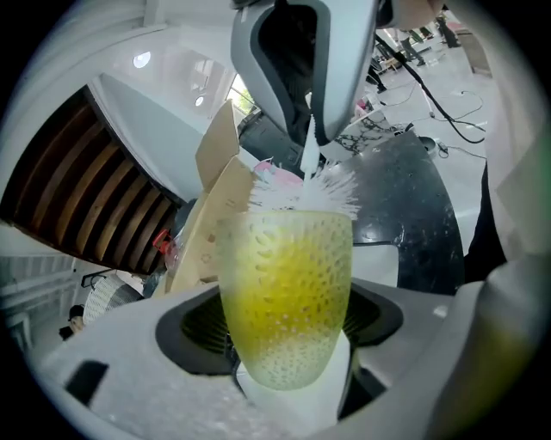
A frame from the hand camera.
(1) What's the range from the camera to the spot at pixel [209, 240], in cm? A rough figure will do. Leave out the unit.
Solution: 35
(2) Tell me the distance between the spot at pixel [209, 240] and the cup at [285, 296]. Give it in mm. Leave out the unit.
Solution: 368
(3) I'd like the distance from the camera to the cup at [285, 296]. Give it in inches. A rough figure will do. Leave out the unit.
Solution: 2
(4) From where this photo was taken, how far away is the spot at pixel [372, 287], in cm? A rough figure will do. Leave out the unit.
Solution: 7
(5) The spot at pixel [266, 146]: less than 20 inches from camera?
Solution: no
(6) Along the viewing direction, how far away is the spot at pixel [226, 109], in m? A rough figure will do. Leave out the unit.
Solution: 0.42
